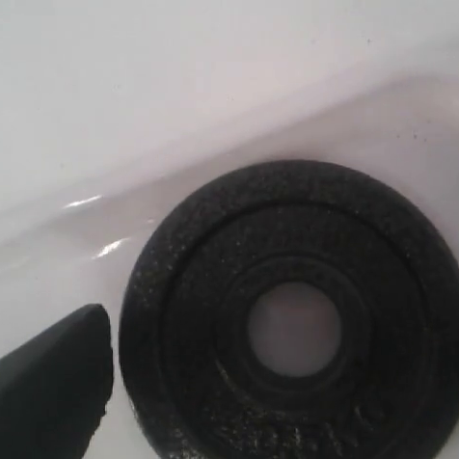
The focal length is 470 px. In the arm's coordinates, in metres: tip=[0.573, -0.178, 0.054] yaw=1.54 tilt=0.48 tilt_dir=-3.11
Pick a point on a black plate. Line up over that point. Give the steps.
Black plate: at (299, 217)
Spot straight below the gripper: (294, 332)
Offset right in the picture ≈ 0.002 m
Offset up in the picture ≈ 0.030 m
Picture right, in the arm's axes = (cos(yaw), sin(yaw)) = (cos(1.54), sin(1.54)) = (0.031, 1.000)
Picture up, in the arm's axes = (-sin(yaw), cos(yaw)) = (-1.000, 0.031)
Move = offset right × picture right + offset up × picture up = 0.002 × (0.031, 1.000) + 0.030 × (-1.000, 0.031) = (-0.030, 0.003) m
New position = tip + move = (0.573, -0.178) + (-0.030, 0.003) = (0.543, -0.175) m
Length of the move = √((-0.030)² + 0.003²) = 0.030 m
Already lined up (within 0.02 m)? 0.030 ≥ 0.02, so no
